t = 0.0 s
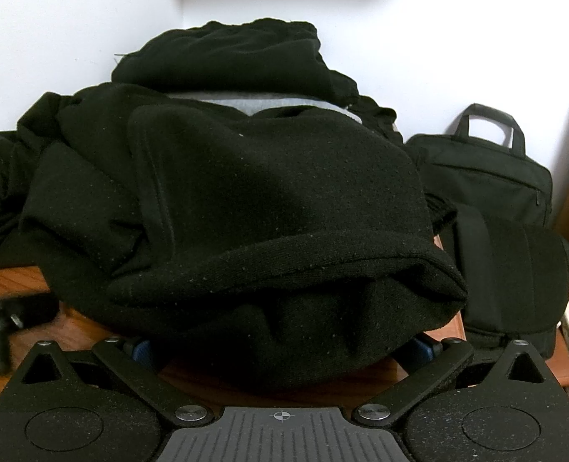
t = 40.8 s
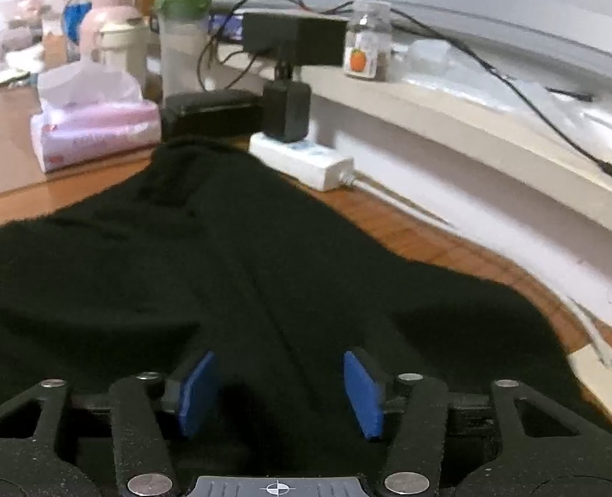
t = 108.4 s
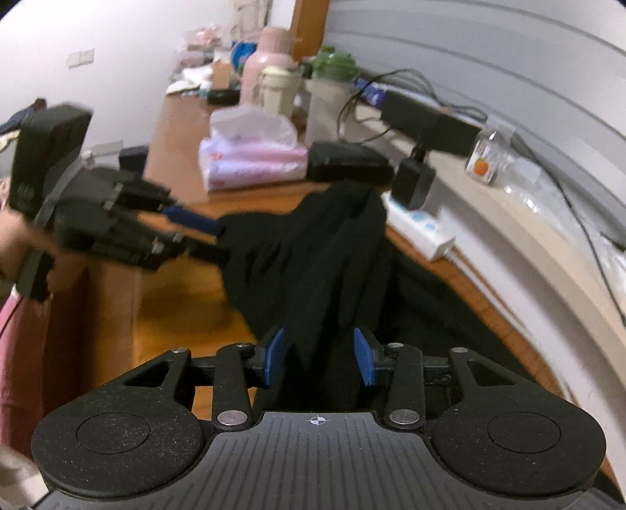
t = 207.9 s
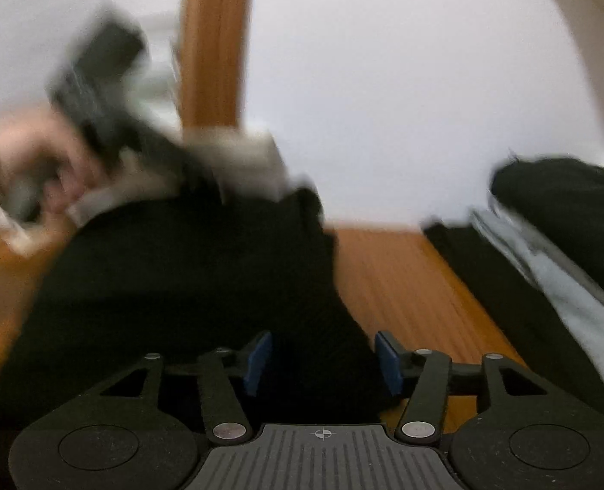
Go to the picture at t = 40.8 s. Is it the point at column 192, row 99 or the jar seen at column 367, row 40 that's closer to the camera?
The jar seen at column 367, row 40.

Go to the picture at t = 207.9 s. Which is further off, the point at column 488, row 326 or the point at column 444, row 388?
The point at column 488, row 326.

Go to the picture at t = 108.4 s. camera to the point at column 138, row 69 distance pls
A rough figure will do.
112 cm.

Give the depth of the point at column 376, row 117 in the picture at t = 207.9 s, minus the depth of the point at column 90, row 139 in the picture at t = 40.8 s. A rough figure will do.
-10 cm.

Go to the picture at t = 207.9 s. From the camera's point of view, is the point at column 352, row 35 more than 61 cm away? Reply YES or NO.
NO.

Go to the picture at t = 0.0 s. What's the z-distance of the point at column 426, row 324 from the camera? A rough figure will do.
10 cm.

